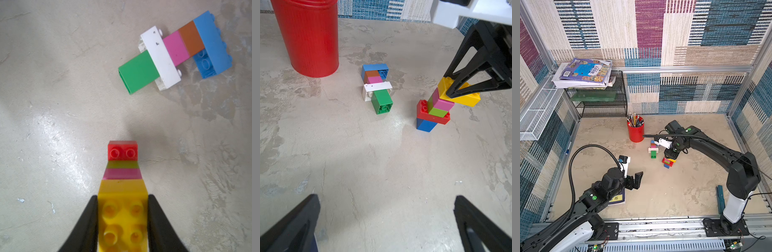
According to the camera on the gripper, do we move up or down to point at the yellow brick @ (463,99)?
up

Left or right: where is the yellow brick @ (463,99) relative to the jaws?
right

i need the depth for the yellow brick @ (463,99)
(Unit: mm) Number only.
240

